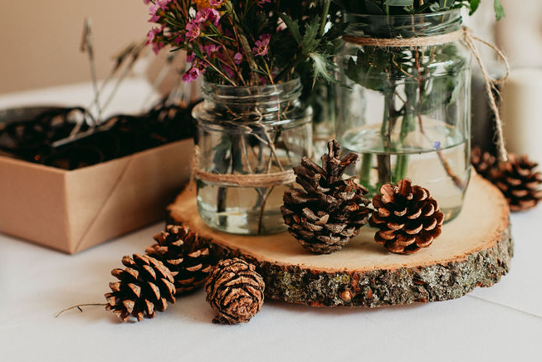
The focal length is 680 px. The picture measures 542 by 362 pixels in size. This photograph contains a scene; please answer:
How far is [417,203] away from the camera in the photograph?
1.87 feet

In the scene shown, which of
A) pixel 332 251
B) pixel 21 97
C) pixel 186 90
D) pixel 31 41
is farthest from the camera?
pixel 31 41

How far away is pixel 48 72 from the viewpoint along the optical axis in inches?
73.1

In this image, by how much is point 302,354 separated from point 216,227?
0.19 m

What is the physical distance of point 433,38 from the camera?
0.58m

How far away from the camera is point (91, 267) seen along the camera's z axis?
672 mm

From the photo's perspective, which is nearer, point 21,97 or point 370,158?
point 370,158

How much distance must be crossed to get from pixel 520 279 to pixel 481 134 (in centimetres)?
29

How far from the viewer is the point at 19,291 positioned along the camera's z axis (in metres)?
0.63

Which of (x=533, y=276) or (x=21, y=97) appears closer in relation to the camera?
(x=533, y=276)

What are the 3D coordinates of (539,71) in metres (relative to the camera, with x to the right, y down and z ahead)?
(0.32, -0.13, 0.79)

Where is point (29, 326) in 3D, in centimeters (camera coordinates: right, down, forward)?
(-19, 12, 56)

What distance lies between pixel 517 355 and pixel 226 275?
0.23 meters

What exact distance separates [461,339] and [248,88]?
0.28 metres

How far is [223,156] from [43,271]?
0.67 feet

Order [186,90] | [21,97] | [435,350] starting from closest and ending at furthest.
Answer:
[435,350], [186,90], [21,97]

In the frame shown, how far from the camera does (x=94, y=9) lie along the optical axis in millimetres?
1450

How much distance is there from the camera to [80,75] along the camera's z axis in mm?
1712

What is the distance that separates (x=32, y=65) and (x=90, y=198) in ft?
4.39

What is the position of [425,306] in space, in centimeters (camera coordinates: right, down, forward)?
(13, 10, 56)

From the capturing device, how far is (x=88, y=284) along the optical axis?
25.1 inches

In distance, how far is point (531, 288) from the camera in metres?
0.57

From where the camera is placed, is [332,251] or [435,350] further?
[332,251]
